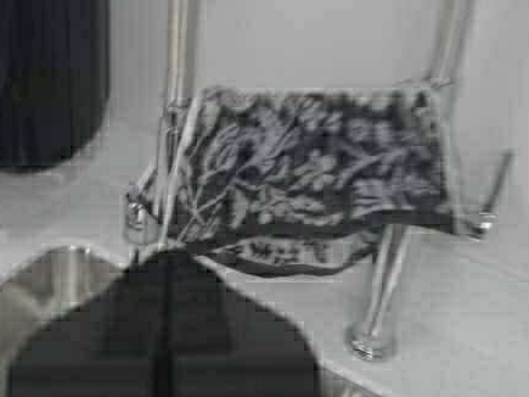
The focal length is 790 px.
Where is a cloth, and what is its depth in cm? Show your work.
Position in the image: (287, 185)
Opposite edges: (169, 183), (452, 178)
Size in pixels = √((452 - 169)² + (183 - 178)²) = 283 px
Real size ≈ 20.9 cm
Depth = focal length × real size / size in pixels = 790 × 20.9 / 283 = 58.3 cm
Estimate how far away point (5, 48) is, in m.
0.704
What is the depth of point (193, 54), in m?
0.545
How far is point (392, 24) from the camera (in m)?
0.651
